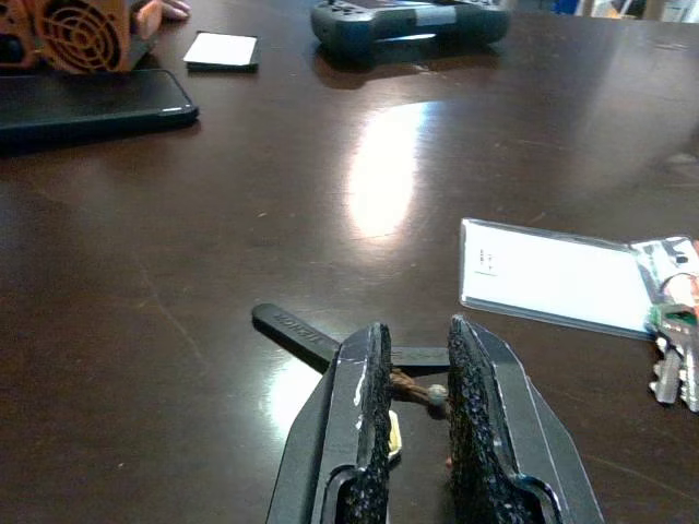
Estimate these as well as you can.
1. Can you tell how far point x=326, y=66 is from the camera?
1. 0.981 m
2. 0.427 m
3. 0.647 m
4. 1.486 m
2.
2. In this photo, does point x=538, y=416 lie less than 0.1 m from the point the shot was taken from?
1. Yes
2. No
1.
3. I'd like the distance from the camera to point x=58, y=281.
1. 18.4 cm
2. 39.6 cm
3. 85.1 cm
1.
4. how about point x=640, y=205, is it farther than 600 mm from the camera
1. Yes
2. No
2.
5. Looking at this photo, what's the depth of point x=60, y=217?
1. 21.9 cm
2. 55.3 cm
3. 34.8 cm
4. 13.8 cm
1.
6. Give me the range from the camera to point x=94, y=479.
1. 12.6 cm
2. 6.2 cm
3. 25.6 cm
1.
